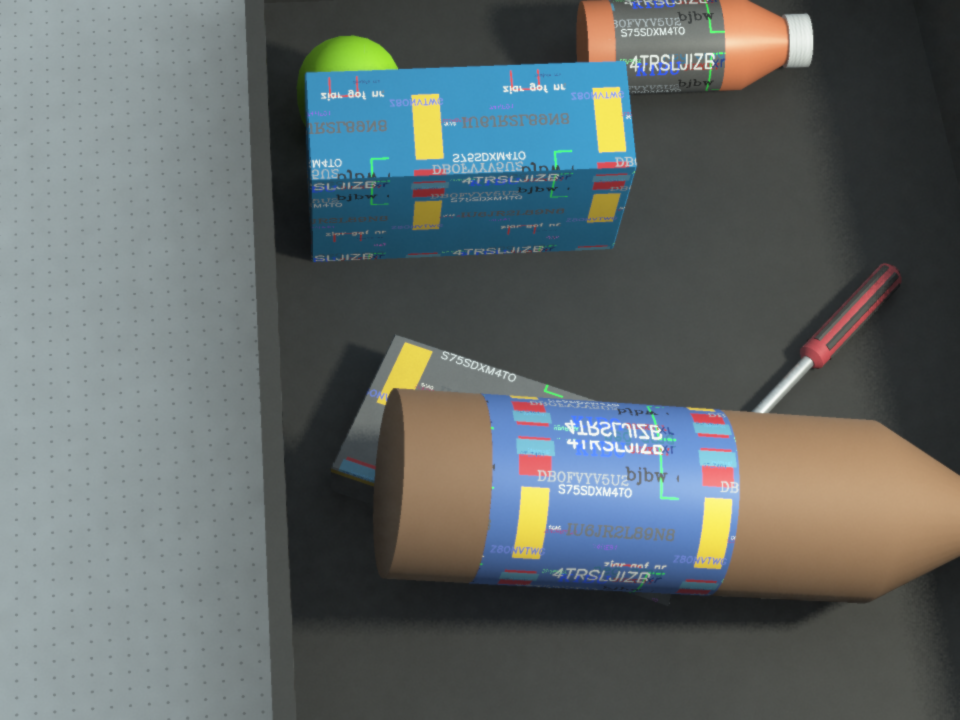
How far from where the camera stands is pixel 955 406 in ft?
4.059

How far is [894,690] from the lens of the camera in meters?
1.144

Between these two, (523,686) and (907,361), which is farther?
(907,361)

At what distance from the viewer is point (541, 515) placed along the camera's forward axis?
1062mm

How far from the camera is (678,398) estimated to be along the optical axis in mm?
1233

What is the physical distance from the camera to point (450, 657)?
3.752ft

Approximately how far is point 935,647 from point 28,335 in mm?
492

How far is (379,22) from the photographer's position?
1370 mm

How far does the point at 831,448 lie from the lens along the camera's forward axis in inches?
43.25

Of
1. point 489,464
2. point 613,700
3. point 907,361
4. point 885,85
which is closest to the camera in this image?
point 489,464

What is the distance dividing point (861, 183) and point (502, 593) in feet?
1.086

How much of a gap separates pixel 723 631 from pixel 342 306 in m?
0.270

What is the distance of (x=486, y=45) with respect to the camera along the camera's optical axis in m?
1.363

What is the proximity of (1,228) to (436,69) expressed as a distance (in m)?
0.261

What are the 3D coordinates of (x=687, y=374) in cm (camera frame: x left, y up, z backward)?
(-10.9, -0.8, -124.2)

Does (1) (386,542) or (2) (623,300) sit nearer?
(1) (386,542)

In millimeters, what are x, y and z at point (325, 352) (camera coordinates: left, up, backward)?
(81, 4, -1240)
